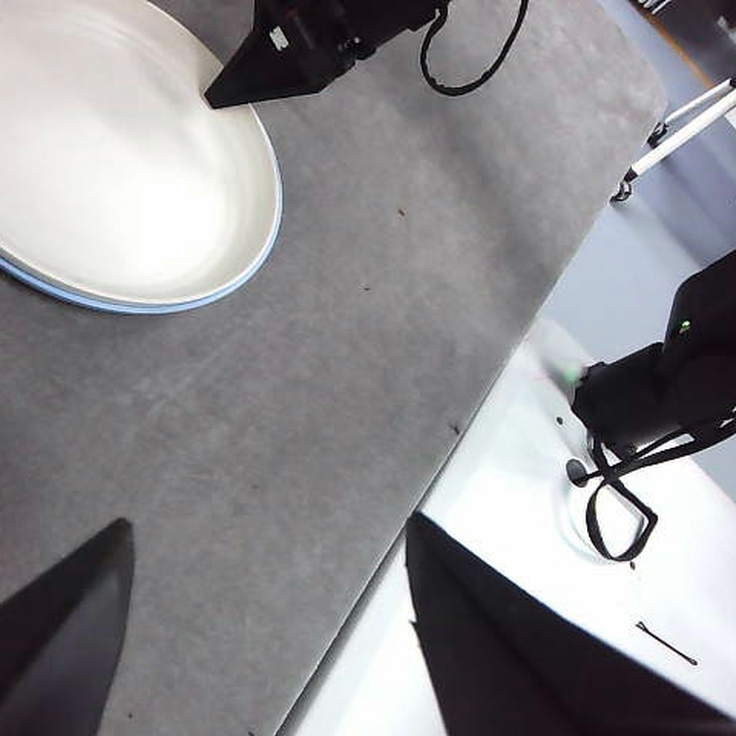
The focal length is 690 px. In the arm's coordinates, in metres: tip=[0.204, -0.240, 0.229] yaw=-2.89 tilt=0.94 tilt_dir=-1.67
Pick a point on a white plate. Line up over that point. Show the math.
White plate: pixel (71, 146)
Spot straight below the gripper: (64, 664)
Gap right in the image: about -0.036 m
Gap up in the image: about 0.258 m
Image right, in the arm's axes = (cos(yaw), sin(yaw)) = (cos(-2.89), sin(-2.89)) = (-0.969, -0.249)
Image up, in the arm's axes = (-sin(yaw), cos(yaw)) = (0.249, -0.969)
Move = gap right * image right + gap up * image up = -0.036 * (-0.969, -0.249) + 0.258 * (0.249, -0.969) = (0.099, -0.241) m
New position = tip + move = (0.204, -0.240) + (0.099, -0.241) = (0.303, -0.481) m
Length of the move = sqrt(0.099^2 + (-0.241)^2) = 0.261 m
Lined up before moving (within 0.02 m)? 0.261 >= 0.02, so no
